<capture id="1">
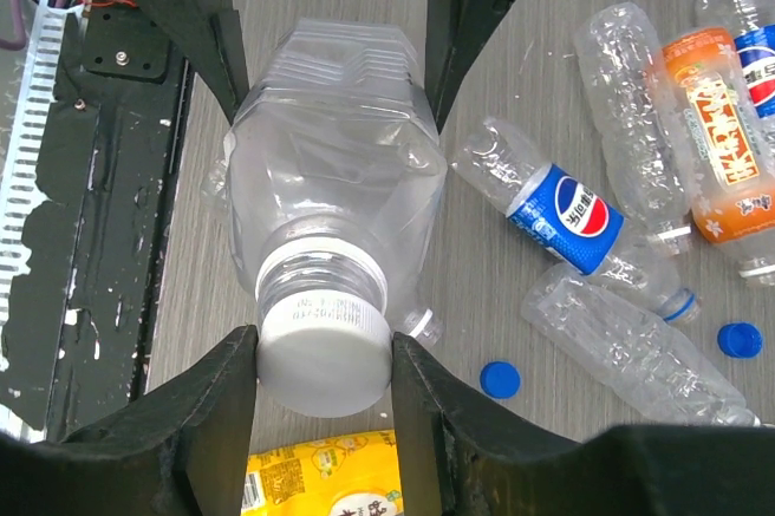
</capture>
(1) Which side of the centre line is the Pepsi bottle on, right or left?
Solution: right
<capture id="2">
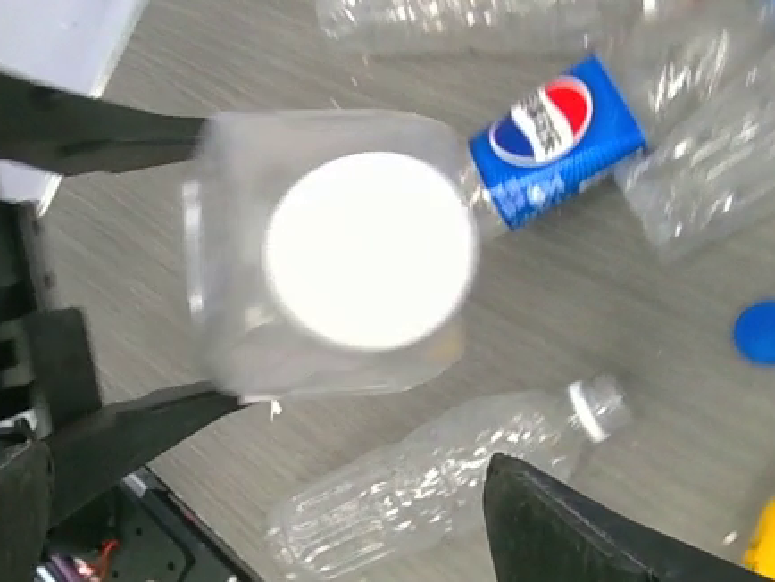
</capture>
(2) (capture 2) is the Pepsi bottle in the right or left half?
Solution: right
